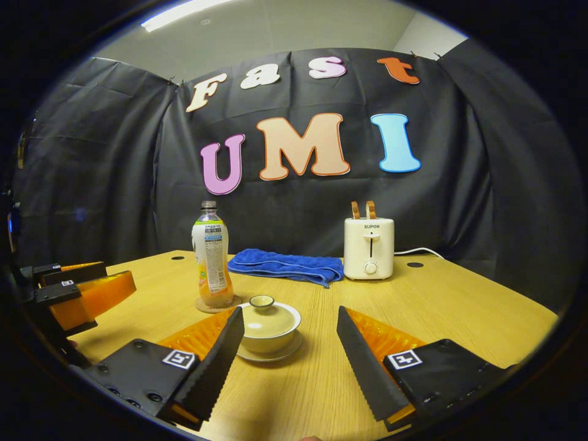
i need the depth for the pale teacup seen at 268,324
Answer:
Depth: 0.182 m.
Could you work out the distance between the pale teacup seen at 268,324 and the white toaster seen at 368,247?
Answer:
Straight line: 0.323 m.
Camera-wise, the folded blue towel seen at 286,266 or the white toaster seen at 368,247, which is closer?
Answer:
It's the white toaster.
